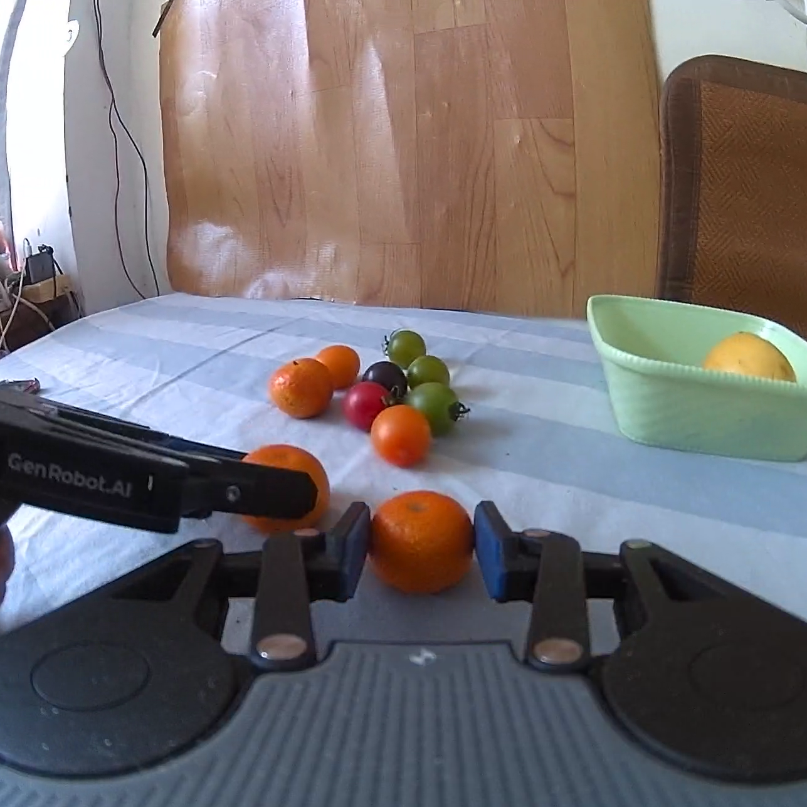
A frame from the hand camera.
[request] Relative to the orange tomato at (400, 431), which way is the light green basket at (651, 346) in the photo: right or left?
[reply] Right.
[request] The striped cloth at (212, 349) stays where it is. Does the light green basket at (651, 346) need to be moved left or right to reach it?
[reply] Left.
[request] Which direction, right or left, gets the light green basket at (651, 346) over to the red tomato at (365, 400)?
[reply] Left.
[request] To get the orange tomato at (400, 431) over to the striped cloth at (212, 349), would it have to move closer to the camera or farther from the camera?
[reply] Farther.
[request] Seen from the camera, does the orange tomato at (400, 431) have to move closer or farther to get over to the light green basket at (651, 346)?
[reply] Farther.
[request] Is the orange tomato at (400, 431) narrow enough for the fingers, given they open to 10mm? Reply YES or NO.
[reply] NO.
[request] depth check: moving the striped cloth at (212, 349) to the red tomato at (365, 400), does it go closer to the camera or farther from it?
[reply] Closer.
